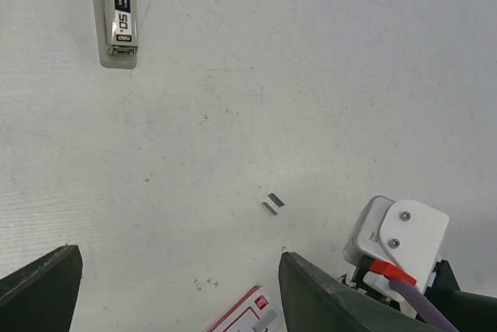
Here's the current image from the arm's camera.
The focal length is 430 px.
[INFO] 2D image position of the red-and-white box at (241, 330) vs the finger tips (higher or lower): lower
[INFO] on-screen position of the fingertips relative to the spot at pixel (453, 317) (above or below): above
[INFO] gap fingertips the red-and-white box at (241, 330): 0.229m
